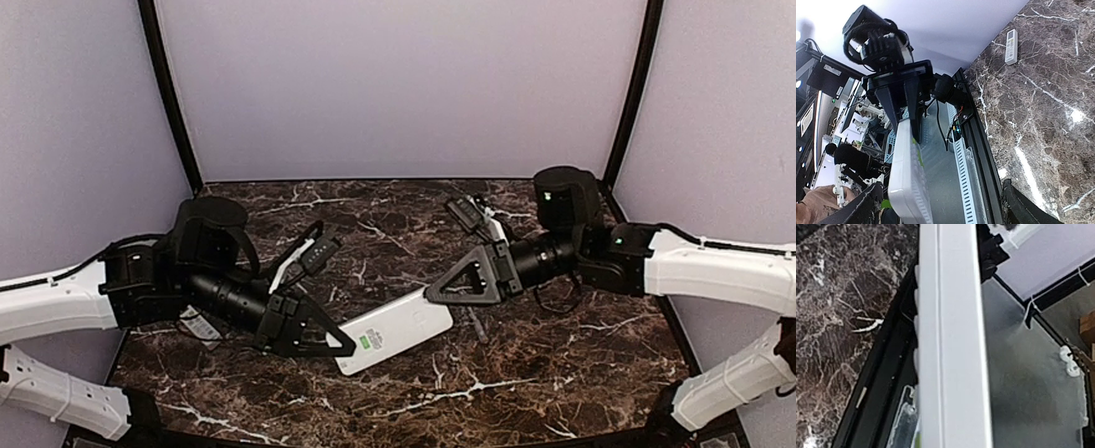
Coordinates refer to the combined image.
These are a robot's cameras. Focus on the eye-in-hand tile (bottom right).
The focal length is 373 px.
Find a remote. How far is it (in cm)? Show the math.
Position in the image: (954, 380)
Opposite edges: (919, 402), (989, 400)
Apparent size = sqrt((989 - 919)^2 + (402 - 400)^2) = 70 px
Real size ≈ 1.5 cm
Depth = focal length * real size / apparent size = 373 * 1.5 / 70 = 8.0 cm
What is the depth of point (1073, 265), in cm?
73.5
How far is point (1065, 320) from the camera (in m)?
3.263
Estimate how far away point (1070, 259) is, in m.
0.727
